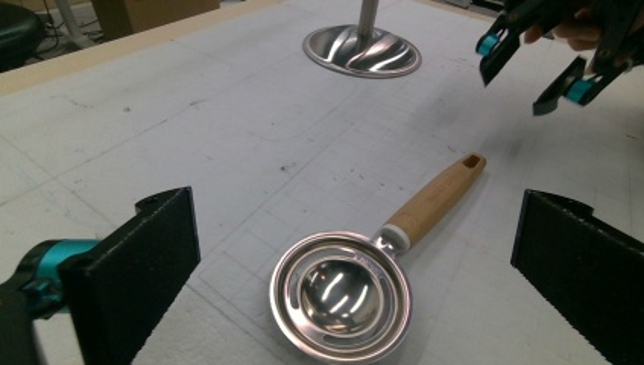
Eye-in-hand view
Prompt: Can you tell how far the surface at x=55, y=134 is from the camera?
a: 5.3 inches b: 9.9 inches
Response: b: 9.9 inches

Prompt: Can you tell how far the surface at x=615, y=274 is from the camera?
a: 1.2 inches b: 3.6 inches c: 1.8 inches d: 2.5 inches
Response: d: 2.5 inches

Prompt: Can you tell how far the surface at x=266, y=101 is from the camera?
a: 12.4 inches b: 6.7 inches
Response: a: 12.4 inches

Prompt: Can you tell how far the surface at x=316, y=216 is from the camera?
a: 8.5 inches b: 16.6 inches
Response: a: 8.5 inches

